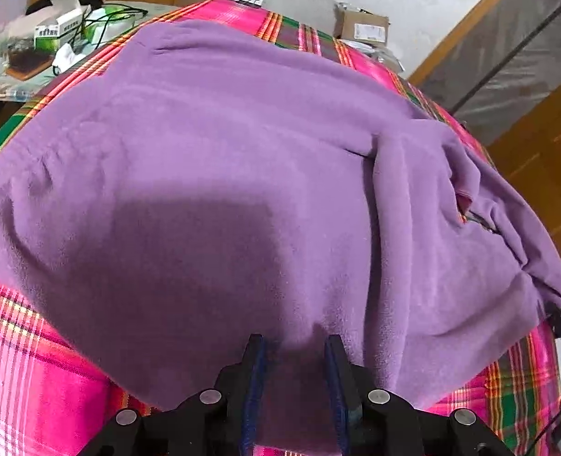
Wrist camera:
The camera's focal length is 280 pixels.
**Question:** Compute the depth of the surface at column 497, row 100 in camera coordinates. Answer in m. No need to be exact.
**Answer:** 1.28 m

**Question:** How much distance separates the camera from the surface at column 324, row 391 in m? No need to be exact.
**Answer:** 0.11 m

**Question:** Find the distance between the surface at column 324, row 391 and the surface at column 341, row 160. Answer in m. No need to be exact.
**Answer:** 0.16 m

**Question:** Figure out the depth difference between the surface at column 414, row 169 and the closer surface at column 70, row 151
Answer in m. No need to be exact.
**Answer:** 0.09 m

**Question:** What depth would a depth sensor at the camera report for the surface at column 280, row 274 in m? No need to be exact.
**Answer:** 0.13 m

**Question:** Depth reading at the surface at column 459, row 120 in m? No need to be exact.
**Answer:** 1.50 m

**Question:** Camera-to-surface at column 341, row 160 range in m? No need to be exact.
**Answer:** 0.21 m

